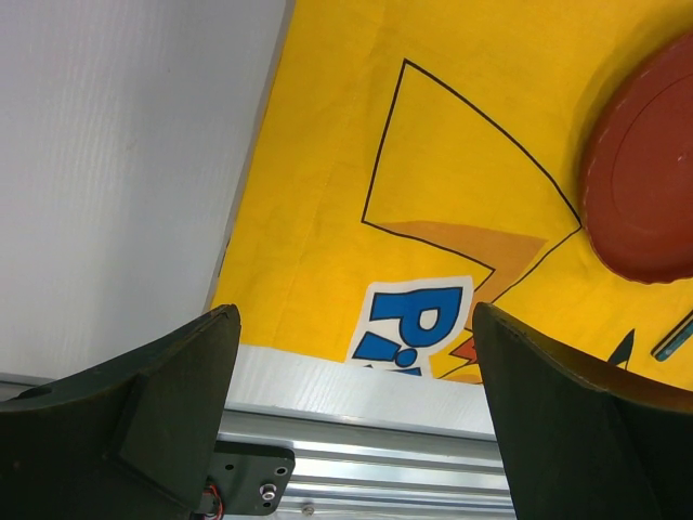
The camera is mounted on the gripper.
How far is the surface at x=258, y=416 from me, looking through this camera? 32 centimeters.
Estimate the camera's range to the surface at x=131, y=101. 20 centimeters.
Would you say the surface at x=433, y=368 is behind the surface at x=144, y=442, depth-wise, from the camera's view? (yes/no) Yes.
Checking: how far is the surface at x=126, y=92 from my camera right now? 20 centimeters.
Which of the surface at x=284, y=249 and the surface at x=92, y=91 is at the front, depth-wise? The surface at x=92, y=91.
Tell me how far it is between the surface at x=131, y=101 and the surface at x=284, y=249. 11 centimeters.
